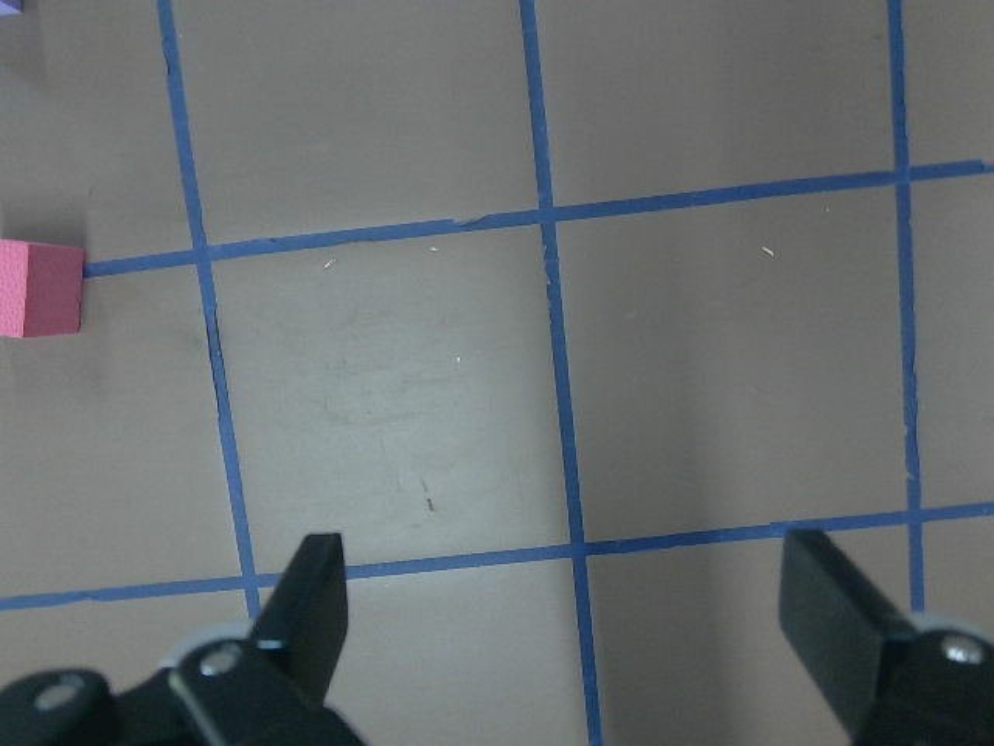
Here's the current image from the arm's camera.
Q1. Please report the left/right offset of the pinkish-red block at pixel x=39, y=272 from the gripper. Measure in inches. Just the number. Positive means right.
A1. -12.5

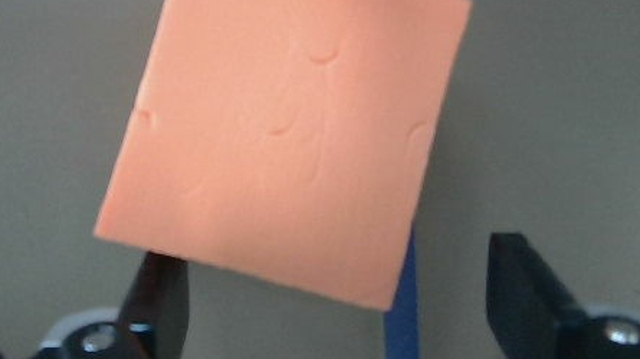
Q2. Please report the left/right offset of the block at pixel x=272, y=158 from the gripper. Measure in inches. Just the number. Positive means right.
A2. -0.6

